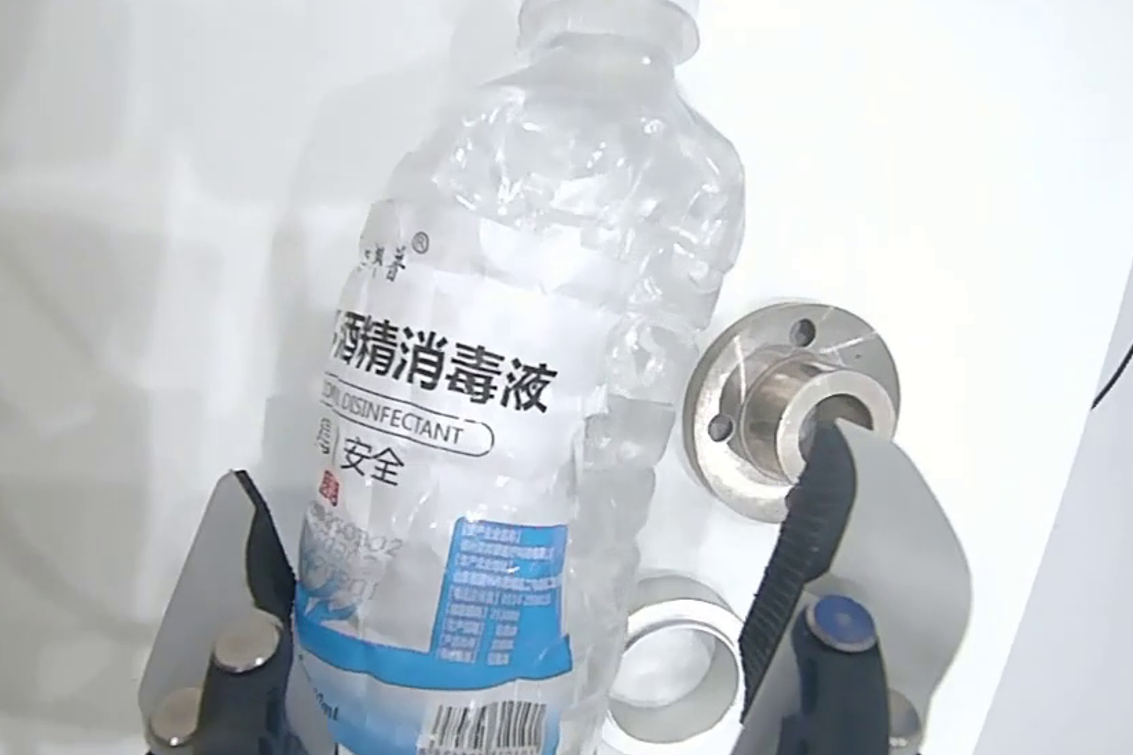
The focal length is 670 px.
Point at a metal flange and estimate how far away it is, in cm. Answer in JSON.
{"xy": [787, 405], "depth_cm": 15.6}
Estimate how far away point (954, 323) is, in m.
0.176
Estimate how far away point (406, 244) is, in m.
0.107
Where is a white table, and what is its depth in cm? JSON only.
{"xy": [46, 245], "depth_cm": 13.6}
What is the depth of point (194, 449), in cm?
15.2
